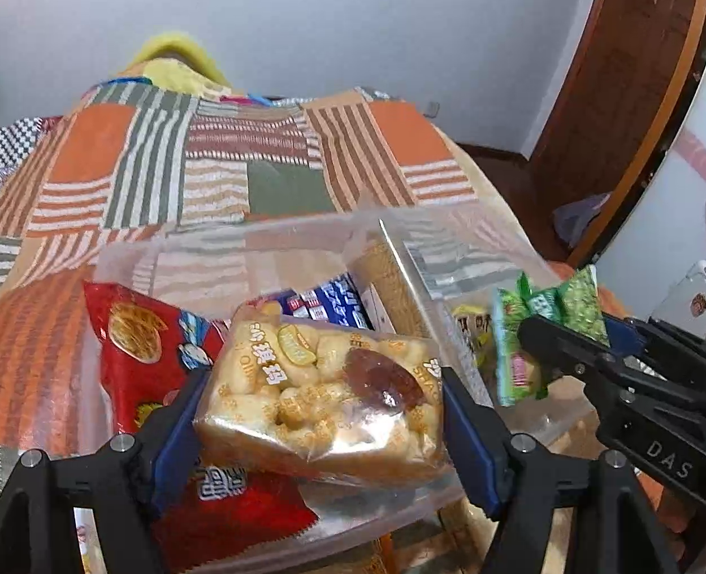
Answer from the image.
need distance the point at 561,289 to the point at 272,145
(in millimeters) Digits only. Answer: 429
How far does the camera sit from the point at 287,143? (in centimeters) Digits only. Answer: 47.3
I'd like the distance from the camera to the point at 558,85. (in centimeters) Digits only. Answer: 162.0
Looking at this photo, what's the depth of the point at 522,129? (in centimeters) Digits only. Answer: 192.4
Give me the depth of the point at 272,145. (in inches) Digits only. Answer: 18.1
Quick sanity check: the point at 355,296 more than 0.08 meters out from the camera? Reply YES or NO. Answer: YES.
